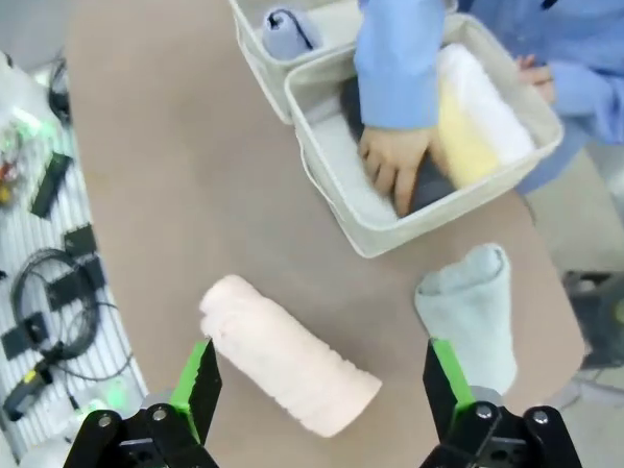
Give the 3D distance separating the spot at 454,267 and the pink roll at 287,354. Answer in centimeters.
19.9
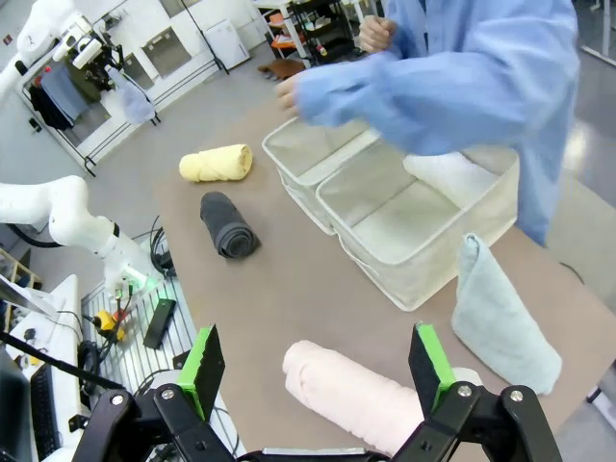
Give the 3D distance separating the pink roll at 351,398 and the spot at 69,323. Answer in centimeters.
103.6
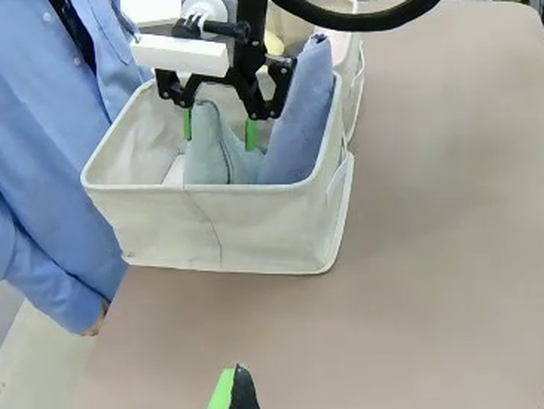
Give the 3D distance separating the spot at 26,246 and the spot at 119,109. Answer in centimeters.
25.3
